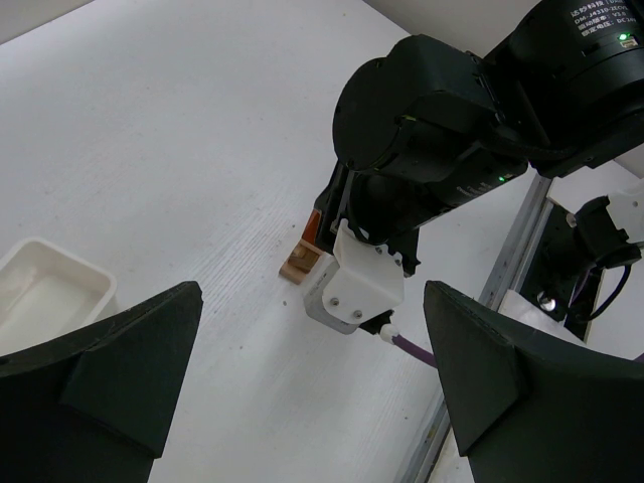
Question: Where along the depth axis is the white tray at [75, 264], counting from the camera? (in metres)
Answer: Roughly 0.368m from the viewpoint.

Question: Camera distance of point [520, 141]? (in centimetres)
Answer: 20.0cm, roughly.

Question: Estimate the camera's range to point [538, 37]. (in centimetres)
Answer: About 19.9cm from the camera.

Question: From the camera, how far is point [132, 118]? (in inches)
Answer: 19.9in.

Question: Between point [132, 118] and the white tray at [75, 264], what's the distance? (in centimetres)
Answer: approx 23.0cm

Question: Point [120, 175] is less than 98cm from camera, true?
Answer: Yes

